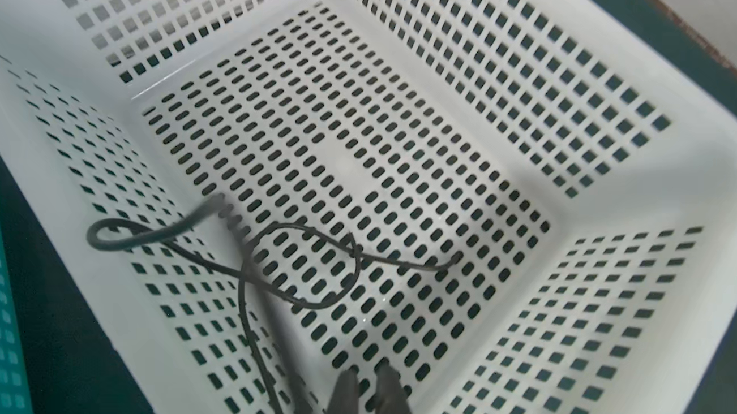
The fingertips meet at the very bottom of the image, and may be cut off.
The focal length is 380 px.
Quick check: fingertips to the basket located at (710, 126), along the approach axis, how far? 11.6cm
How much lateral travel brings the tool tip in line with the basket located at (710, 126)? right: 17.4cm
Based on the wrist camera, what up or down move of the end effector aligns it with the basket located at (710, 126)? up: 2.4cm
